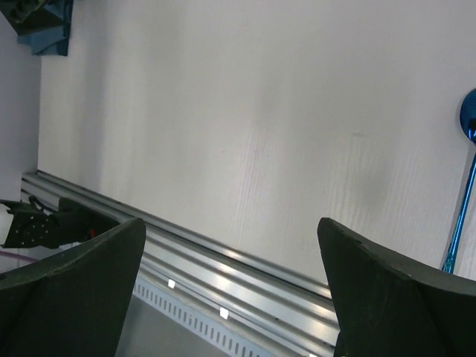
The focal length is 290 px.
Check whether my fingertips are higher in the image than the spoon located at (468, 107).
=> No.
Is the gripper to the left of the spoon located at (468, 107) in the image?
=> Yes.
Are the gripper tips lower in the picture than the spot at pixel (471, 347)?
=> No.
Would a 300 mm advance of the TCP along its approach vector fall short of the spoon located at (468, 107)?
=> No.
